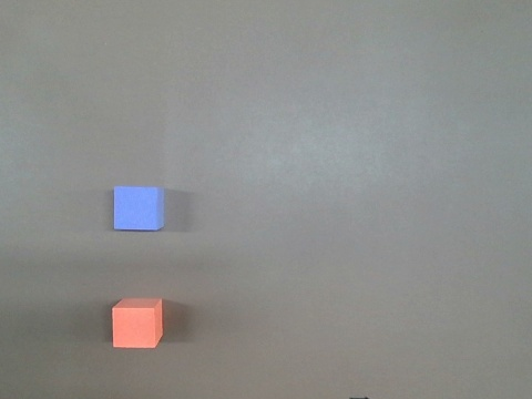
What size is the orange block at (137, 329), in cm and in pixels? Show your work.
Real size ≈ 7.3 cm
Edge pixels: (137, 298), (137, 347)
Apparent size = 347 − 298 = 49 px
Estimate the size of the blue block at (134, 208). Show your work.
Real size ≈ 6.7 cm
Edge pixels: (114, 208), (163, 208)
Apparent size = 163 − 114 = 49 px
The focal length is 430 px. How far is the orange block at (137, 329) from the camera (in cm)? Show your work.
Distance from the camera = focal length × real size / apparent size = 430 × 7.3 / 49 = 64.1 cm
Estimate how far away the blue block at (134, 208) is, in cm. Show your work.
Distance from the camera = focal length × real size / apparent size = 430 × 6.7 / 49 = 58.8 cm
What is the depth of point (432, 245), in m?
0.674
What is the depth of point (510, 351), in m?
0.701
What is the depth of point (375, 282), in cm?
68.1
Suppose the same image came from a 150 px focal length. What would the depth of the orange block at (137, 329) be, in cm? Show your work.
Distance from the camera = focal length × real size / apparent size = 150 × 7.3 / 49 = 22.3 cm
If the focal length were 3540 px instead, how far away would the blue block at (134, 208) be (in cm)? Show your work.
Distance from the camera = focal length × real size / apparent size = 3540 × 6.7 / 49 = 484.0 cm
